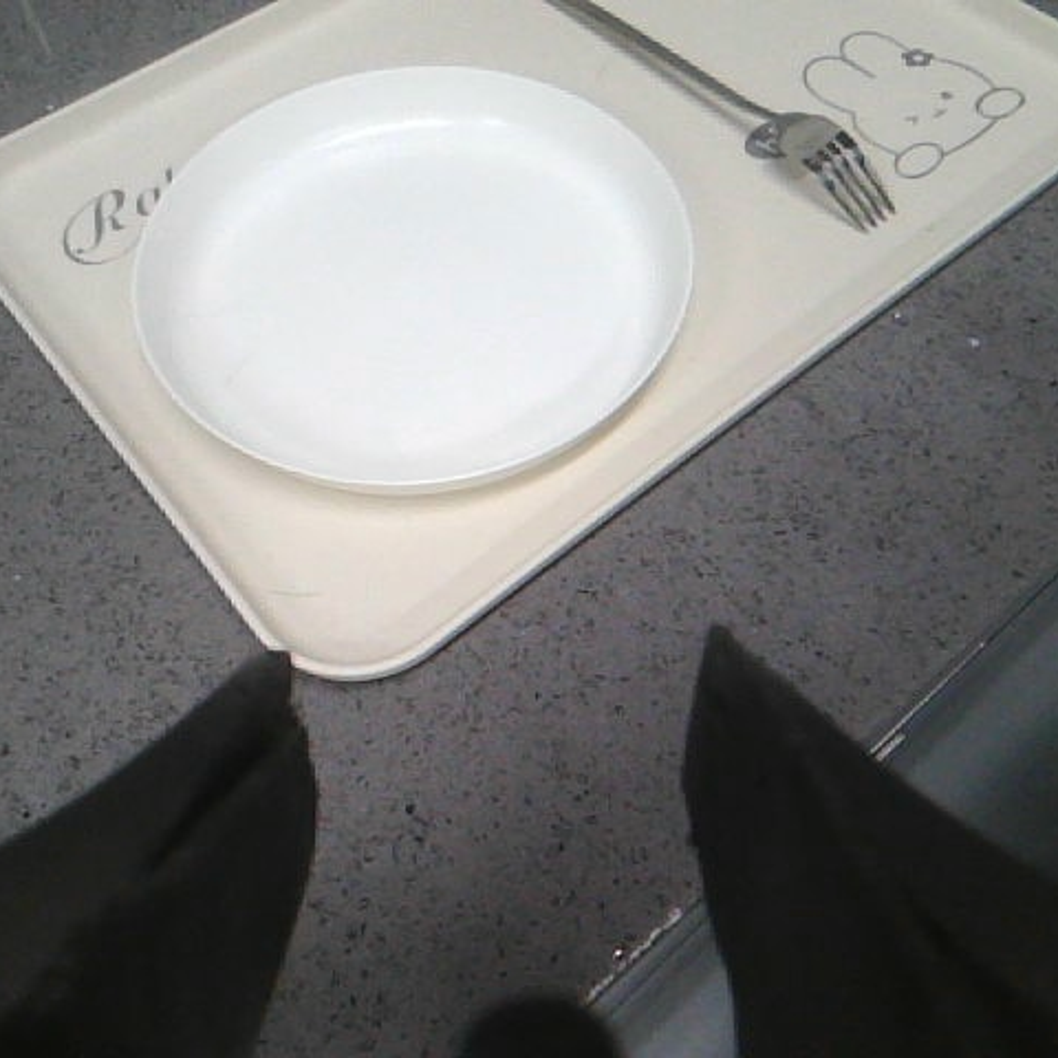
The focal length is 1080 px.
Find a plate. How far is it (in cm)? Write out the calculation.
Pixel: (411, 276)
Opposite edges: (135, 278), (691, 278)
Apparent span = 691 - 135 = 556 px
Real span: about 18.3 cm
Distance from the camera = focal length * real span / apparent span = 1080 * 18.3 / 556 = 35.5 cm
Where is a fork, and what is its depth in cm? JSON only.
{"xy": [812, 142], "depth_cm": 39.3}
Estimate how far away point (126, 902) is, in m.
0.07
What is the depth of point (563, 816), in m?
0.28
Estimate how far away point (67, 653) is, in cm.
30.7
